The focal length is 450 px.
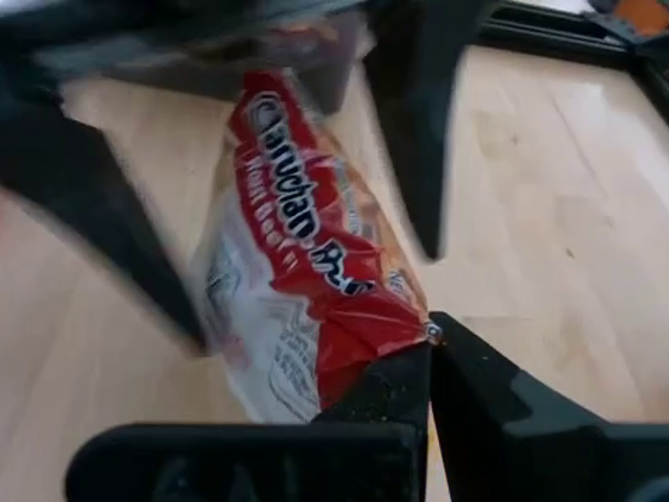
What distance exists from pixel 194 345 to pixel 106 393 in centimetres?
8.5

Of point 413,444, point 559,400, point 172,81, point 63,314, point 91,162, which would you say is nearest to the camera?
point 413,444

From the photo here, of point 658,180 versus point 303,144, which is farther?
point 658,180

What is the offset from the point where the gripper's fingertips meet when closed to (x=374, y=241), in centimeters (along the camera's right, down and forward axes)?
(-1.2, -2.1, 0.1)

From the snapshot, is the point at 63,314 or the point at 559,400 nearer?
the point at 559,400

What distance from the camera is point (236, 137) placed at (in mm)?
137

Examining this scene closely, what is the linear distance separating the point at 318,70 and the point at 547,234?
7.17 inches

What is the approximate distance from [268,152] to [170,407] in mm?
119

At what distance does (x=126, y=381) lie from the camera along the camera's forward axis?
7.59 inches

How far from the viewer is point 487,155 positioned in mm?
320

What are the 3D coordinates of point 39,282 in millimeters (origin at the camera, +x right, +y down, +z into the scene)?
(-132, 14, 215)

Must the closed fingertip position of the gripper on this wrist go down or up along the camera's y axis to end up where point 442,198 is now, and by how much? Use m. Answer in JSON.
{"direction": "up", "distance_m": 0.035}

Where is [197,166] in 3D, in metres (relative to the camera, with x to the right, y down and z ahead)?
(-0.080, -0.050, 0.273)

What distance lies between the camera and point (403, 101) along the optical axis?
5.12 inches

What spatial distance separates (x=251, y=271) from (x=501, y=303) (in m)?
0.169

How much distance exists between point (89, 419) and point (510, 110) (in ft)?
1.155

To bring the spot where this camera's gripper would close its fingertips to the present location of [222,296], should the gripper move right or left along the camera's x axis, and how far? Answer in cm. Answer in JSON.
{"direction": "left", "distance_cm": 5.1}

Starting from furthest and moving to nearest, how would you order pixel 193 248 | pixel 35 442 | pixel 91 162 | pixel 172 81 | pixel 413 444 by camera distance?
pixel 172 81
pixel 193 248
pixel 35 442
pixel 91 162
pixel 413 444

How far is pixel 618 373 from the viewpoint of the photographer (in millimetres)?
222

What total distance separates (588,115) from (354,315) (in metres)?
0.383

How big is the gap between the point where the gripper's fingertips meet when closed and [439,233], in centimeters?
4.2

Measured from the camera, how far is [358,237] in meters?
0.108

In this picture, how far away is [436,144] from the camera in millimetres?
129

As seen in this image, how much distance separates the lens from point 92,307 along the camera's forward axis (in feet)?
0.692

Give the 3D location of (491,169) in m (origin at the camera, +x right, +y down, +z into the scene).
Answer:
(0.112, -0.058, 0.311)

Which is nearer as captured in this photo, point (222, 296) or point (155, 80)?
point (222, 296)

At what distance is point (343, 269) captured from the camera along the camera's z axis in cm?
10.2
